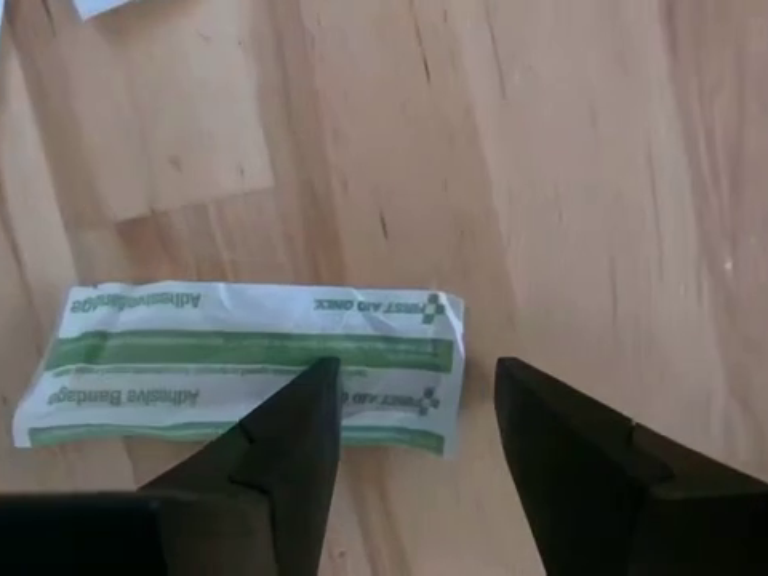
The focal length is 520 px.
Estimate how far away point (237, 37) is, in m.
0.102
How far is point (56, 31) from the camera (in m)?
0.100
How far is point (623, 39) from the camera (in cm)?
10.8
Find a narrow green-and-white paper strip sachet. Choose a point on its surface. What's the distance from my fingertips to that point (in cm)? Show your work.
Where the fingertips would meet: at (426, 376), depth: about 10.9 cm
Narrow green-and-white paper strip sachet: at (239, 367), depth: about 10.6 cm
Forward = object depth - fingertip depth = 10.6 - 10.9 = -0.3 cm
Right of the fingertips: about -3.9 cm
Down from the fingertips: about -0.2 cm
Straight-line distance = sqrt(forward^2 + right^2 + down^2) = sqrt((-0.3)^2 + (-3.9)^2 + (-0.2)^2) = 3.9 cm
